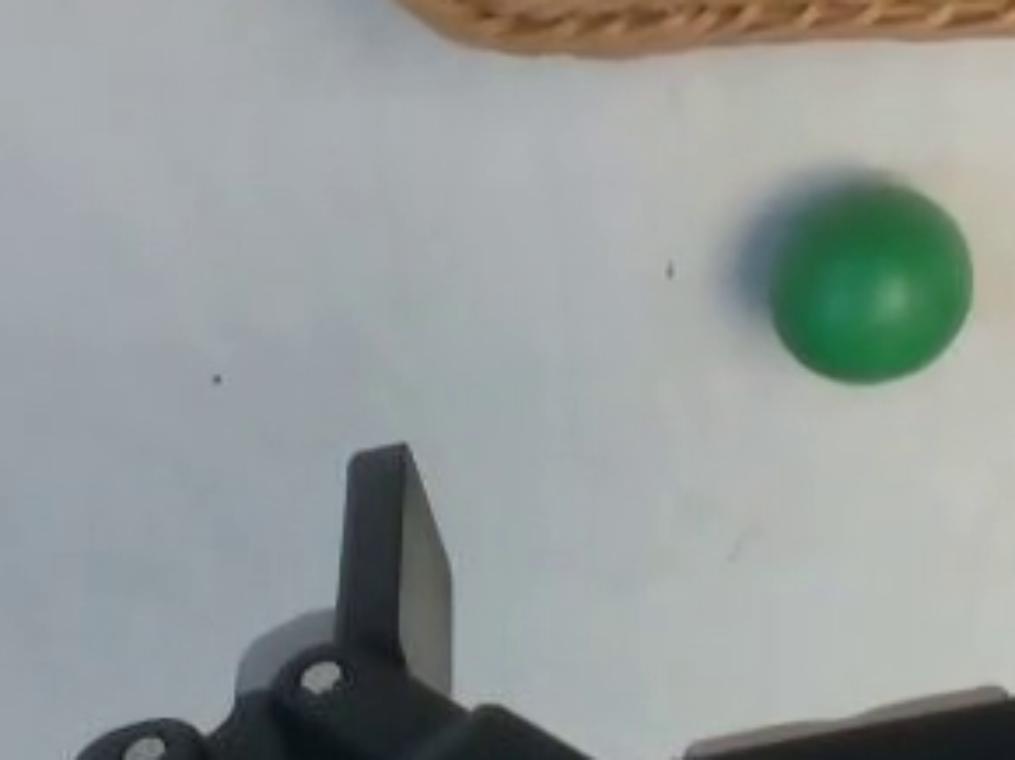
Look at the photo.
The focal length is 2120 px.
[request] Let's figure out how wide the small green ball is.
[A] 22 mm [B] 42 mm
[reply] B
